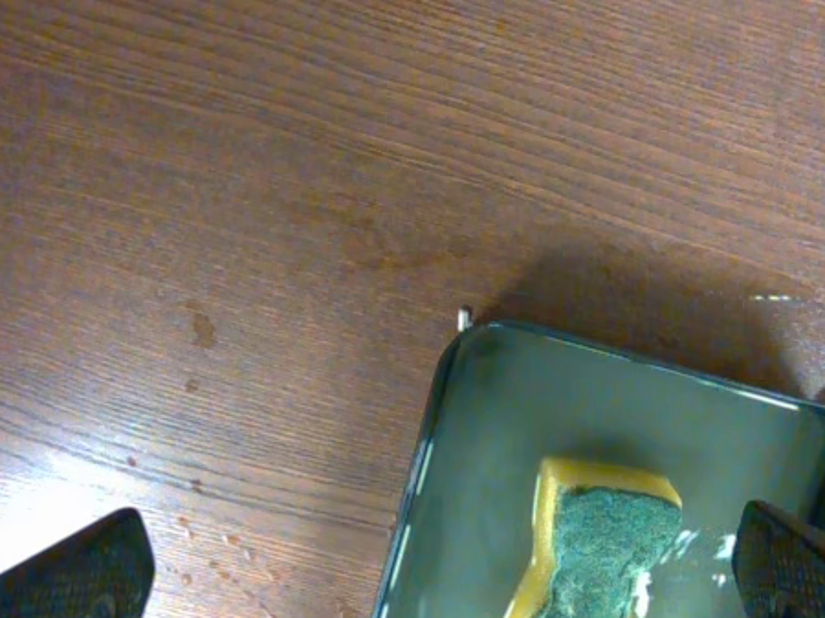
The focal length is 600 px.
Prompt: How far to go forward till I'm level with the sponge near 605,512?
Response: ~4.4 inches

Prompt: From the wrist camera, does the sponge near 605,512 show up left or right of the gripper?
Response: right

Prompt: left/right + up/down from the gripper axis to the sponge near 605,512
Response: right by 2.6 inches, down by 4.0 inches

